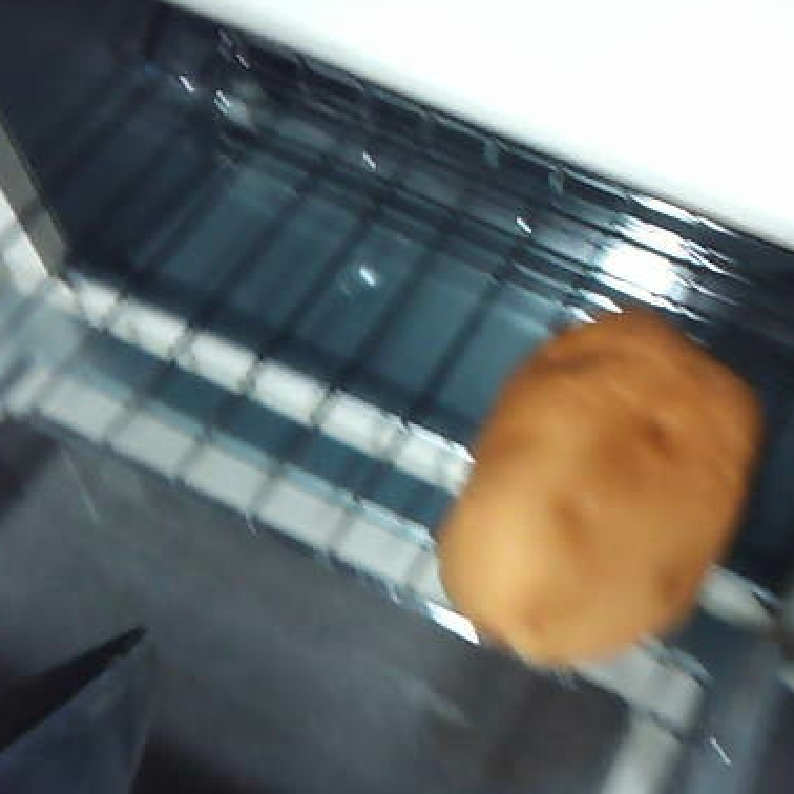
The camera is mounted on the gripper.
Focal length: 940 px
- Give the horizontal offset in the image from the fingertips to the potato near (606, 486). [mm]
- Right by 22 millimeters
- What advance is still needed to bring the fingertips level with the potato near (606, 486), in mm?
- 65 millimeters
